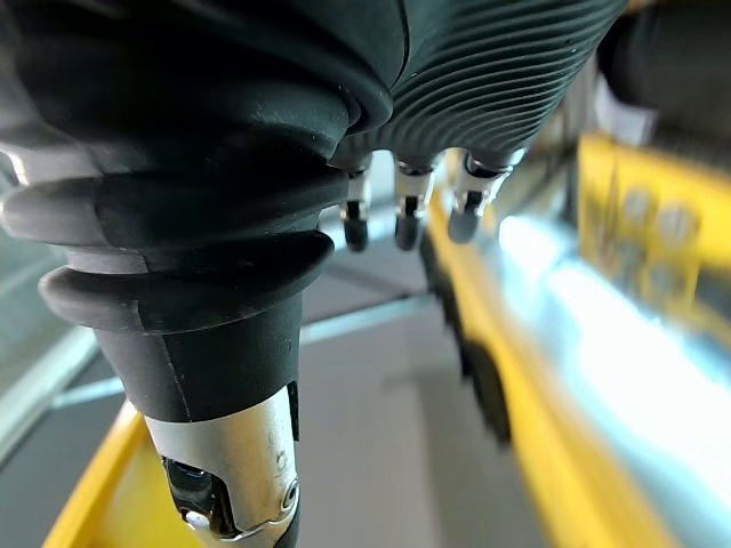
Prompt: Can you tell me which is farther away, the spot at pixel column 498, row 162 or the spot at pixel column 256, row 467?
Response: spot at pixel column 498, row 162

Prompt: Which has the larger depth value, the spot at pixel column 243, row 264 or the spot at pixel column 508, row 94?
Response: spot at pixel column 508, row 94

Prompt: What distance separates the spot at pixel column 420, row 50 from the camera? (in meters) Digits only.
Response: 0.07

Prompt: depth from camera for the spot at pixel column 382, row 91
(in meters) Digits only.
Response: 0.06

Prompt: Need depth of the spot at pixel column 364, row 129 from the camera. (in meters) Digits only.
Response: 0.08

